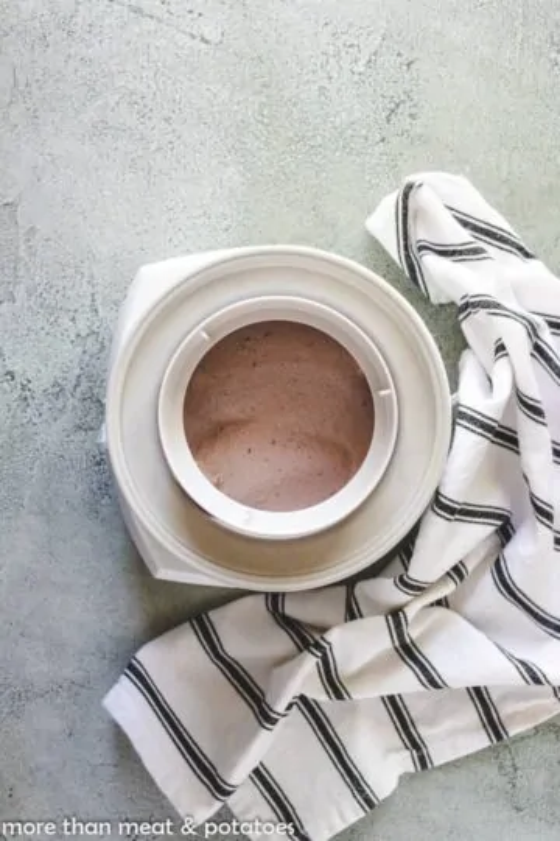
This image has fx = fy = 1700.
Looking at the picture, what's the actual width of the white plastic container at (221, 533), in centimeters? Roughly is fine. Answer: Maybe 21 centimeters.
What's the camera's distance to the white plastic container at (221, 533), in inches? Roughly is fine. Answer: Its depth is about 41 inches.
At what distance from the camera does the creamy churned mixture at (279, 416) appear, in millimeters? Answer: Looks like 1065 millimeters.
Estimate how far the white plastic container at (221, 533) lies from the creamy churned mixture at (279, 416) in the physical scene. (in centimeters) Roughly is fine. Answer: I'd say 8 centimeters.
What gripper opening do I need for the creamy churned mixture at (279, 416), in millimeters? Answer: Around 117 millimeters, I'd say.
